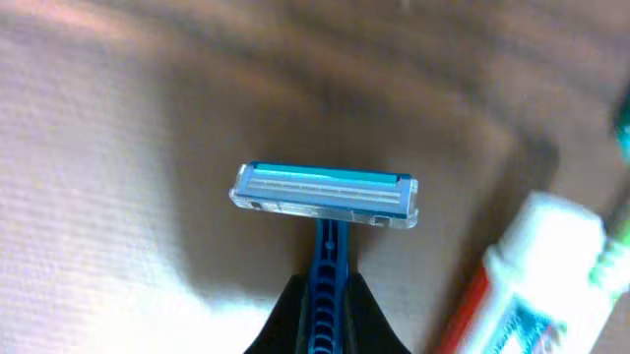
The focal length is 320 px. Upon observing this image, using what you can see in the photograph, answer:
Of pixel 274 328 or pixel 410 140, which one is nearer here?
pixel 274 328

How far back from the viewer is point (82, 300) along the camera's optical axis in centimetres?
9.8

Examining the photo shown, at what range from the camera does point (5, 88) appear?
0.08 metres

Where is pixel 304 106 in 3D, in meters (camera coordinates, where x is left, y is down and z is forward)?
(0.003, -0.019, 0.083)

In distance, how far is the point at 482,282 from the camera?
92 mm

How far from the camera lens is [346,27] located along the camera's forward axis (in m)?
0.08

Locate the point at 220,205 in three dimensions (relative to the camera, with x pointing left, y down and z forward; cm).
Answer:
(2.8, 0.8, 9.1)

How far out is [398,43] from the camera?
8.0 cm

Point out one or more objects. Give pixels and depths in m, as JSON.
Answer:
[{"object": "toothpaste", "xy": [535, 256], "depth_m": 0.080}, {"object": "razor", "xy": [324, 194], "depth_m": 0.075}]

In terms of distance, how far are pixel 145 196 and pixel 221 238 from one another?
0.080ft

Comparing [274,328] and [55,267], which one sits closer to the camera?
[274,328]

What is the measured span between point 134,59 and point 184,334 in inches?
3.32

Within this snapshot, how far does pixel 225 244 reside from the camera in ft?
0.31

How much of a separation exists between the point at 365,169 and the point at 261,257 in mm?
41

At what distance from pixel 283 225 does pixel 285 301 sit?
0.02 m

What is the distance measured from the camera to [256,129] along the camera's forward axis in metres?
0.09

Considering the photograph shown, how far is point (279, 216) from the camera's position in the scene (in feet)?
0.30
